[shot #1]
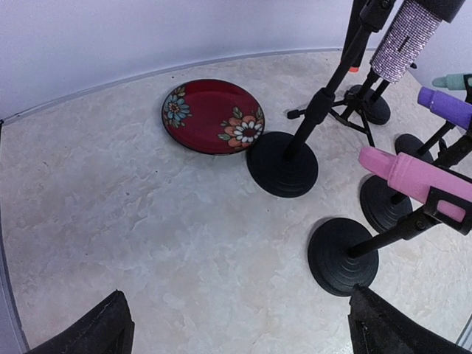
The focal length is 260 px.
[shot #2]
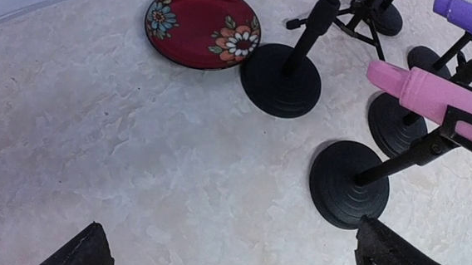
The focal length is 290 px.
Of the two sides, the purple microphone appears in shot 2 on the right.
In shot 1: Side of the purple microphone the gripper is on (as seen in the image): left
